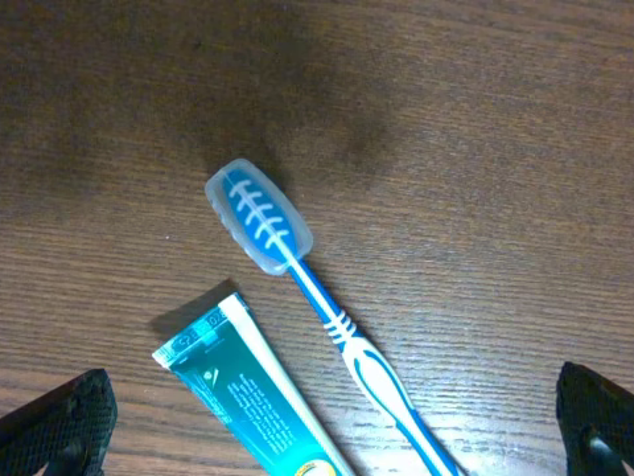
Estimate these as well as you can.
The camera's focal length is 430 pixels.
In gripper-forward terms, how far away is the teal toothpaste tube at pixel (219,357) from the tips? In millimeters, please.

43 mm

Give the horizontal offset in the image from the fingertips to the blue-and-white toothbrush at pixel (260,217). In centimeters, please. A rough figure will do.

left: 2 cm

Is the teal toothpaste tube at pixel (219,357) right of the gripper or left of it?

left

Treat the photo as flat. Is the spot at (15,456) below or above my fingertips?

below

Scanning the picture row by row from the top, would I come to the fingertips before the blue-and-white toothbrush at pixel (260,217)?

no

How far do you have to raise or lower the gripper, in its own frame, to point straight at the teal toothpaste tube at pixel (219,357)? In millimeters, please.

down: 27 mm

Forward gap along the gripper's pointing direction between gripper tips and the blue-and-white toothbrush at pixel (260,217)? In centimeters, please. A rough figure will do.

5 cm

